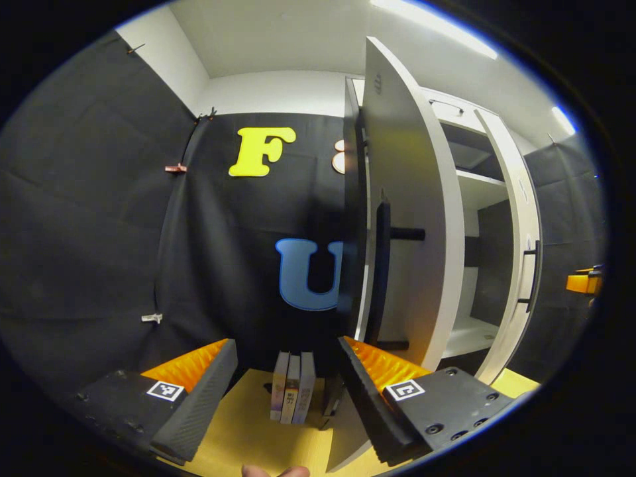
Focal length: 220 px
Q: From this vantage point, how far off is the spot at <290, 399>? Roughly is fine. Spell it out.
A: Thirty-seven centimetres.
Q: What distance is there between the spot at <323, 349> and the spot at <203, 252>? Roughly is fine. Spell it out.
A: Sixty-four centimetres.
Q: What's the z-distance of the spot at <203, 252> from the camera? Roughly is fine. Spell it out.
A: Seventy-two centimetres.
